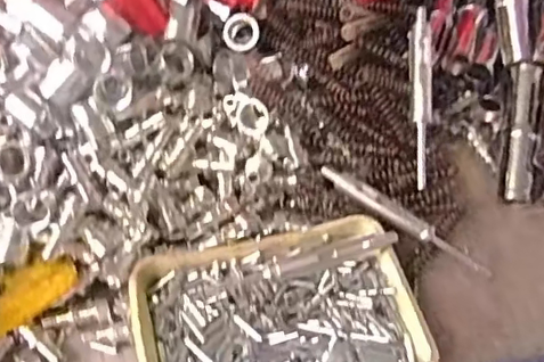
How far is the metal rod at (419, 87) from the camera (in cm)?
54.3
